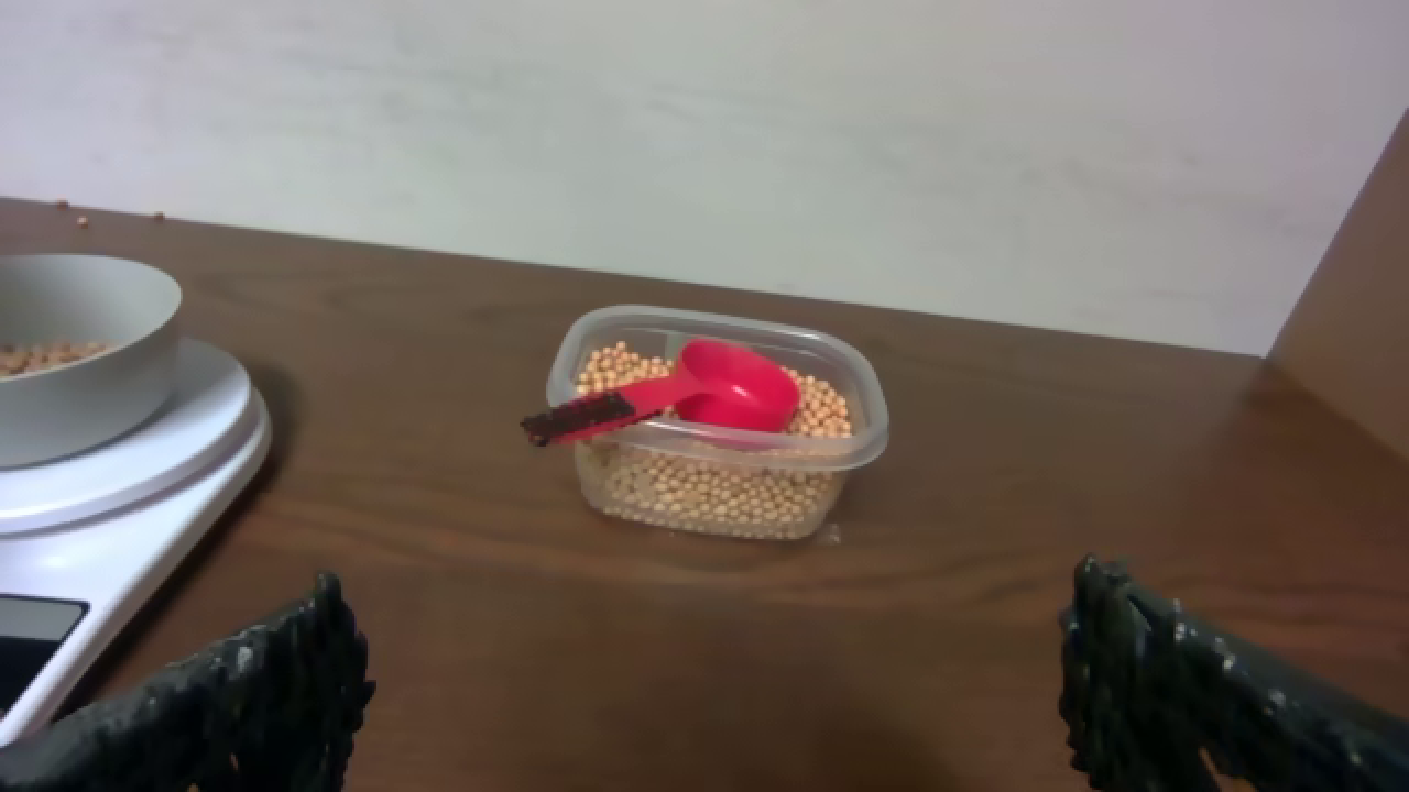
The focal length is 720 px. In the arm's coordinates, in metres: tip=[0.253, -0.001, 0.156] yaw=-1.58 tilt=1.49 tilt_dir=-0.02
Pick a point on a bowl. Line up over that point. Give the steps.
Bowl: pixel (75, 298)
Going straight down, the gripper lands: below the picture
Error right in the picture ≈ -0.283 m
Error up in the picture ≈ 0.240 m
Picture right, in the arm's axes = (cos(yaw), sin(yaw)) = (cos(-1.58), sin(-1.58)) = (-0.009, -1.000)
Picture up, in the arm's axes = (-sin(yaw), cos(yaw)) = (1.000, -0.009)
Move = error right · picture right + error up · picture up = -0.283 · (-0.009, -1.000) + 0.240 · (1.000, -0.009) = (0.243, 0.281) m
Target = tip + move = (0.253, -0.001) + (0.243, 0.281) = (0.496, 0.280) m
Length of the move = √(0.243² + 0.281²) = 0.371 m
Already lined up (within 0.02 m)? 0.371 ≥ 0.02, so no
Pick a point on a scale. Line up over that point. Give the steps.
Scale: pixel (111, 509)
Going straight down, the gripper lands: below the picture
Error right in the picture ≈ -0.218 m
Error up in the picture ≈ 0.152 m
Picture right, in the arm's axes = (cos(yaw), sin(yaw)) = (cos(-1.58), sin(-1.58)) = (-0.009, -1.000)
Picture up, in the arm's axes = (-sin(yaw), cos(yaw)) = (1.000, -0.009)
Move = error right · picture right + error up · picture up = -0.218 · (-0.009, -1.000) + 0.152 · (1.000, -0.009) = (0.154, 0.217) m
Target = tip + move = (0.253, -0.001) + (0.154, 0.217) = (0.407, 0.216) m
Length of the move = √(0.154² + 0.217²) = 0.266 m
Already lined up (within 0.02 m)? 0.266 ≥ 0.02, so no
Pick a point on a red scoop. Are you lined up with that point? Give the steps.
Red scoop: pixel (732, 388)
Going straight down, the gripper lands: below the picture
Error right in the picture ≈ 0.026 m
Error up in the picture ≈ 0.245 m
Picture right, in the arm's axes = (cos(yaw), sin(yaw)) = (cos(-1.58), sin(-1.58)) = (-0.009, -1.000)
Picture up, in the arm's axes = (-sin(yaw), cos(yaw)) = (1.000, -0.009)
Move = error right · picture right + error up · picture up = 0.026 · (-0.009, -1.000) + 0.245 · (1.000, -0.009) = (0.245, -0.028) m
Target = tip + move = (0.253, -0.001) + (0.245, -0.028) = (0.498, -0.029) m
Length of the move = √(0.245² + (-0.028)²) = 0.247 m
Lined up (within 0.02 m)? 0.247 ≥ 0.02, so no
